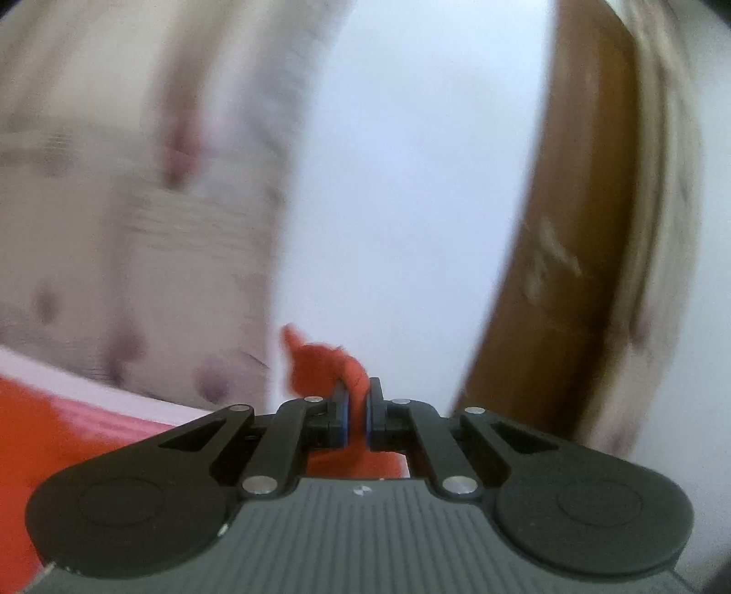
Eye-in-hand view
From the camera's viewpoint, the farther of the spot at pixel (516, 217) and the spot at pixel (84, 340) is the spot at pixel (516, 217).
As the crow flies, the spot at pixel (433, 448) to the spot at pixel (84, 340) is 59.8 centimetres.
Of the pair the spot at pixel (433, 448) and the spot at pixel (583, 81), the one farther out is the spot at pixel (583, 81).
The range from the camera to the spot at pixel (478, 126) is 58.8 centimetres.
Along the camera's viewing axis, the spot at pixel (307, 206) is 51.8 centimetres out.
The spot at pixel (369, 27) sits 48.1 centimetres from the camera.
